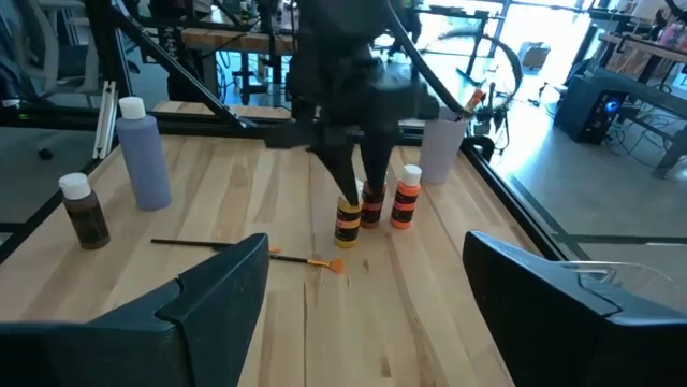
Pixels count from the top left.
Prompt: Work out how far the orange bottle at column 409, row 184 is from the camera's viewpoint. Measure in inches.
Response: 19.8 in

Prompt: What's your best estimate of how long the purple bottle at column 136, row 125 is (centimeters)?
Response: 16.6 cm

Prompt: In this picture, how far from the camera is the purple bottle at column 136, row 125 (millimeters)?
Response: 454 mm

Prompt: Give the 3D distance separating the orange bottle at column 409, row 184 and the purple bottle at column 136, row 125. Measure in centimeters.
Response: 37.8 cm

